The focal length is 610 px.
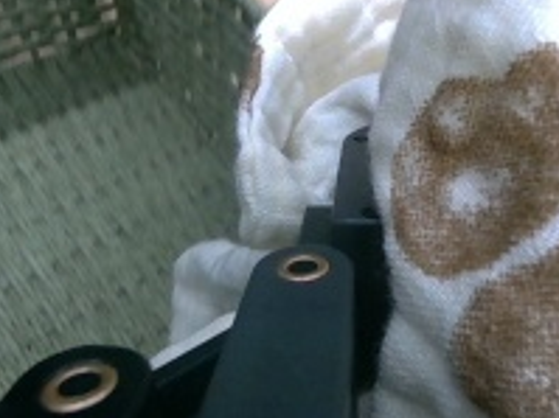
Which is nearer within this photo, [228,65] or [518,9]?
[518,9]

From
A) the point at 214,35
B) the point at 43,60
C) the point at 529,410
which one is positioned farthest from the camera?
the point at 43,60

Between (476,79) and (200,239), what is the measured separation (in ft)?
0.761

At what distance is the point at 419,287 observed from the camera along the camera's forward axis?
7.5 centimetres

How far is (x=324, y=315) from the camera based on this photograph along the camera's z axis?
68 mm

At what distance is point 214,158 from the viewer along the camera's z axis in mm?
318

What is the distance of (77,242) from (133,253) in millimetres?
24

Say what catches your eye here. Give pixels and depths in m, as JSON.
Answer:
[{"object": "cloth", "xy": [504, 183], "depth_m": 0.071}]

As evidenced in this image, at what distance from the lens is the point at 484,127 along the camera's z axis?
0.238 ft

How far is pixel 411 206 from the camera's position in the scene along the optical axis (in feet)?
0.255

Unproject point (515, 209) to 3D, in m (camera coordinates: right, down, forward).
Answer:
(0.028, 0.000, 0.069)

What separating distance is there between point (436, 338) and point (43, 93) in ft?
0.978

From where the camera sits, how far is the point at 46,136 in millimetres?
317

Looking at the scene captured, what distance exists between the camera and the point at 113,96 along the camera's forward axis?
33.3 cm

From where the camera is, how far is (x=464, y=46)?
0.243ft

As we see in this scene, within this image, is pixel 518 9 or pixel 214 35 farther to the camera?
pixel 214 35

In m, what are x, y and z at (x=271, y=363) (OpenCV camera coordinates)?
(-0.001, 0.015, 0.062)
